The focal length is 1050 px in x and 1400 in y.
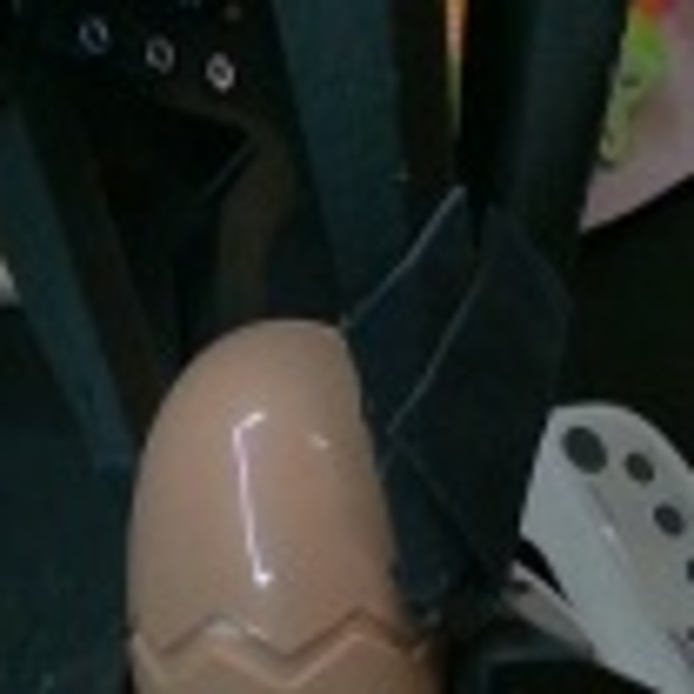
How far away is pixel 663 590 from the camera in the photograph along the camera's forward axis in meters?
0.29

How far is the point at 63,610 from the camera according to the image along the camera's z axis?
32.4cm

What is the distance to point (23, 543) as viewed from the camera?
33.6 cm

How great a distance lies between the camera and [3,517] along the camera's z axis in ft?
1.12

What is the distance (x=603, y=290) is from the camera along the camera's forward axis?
36.4 centimetres

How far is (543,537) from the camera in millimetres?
300

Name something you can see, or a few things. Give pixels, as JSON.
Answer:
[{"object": "egg", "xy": [290, 630]}]

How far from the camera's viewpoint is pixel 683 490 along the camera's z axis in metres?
0.31
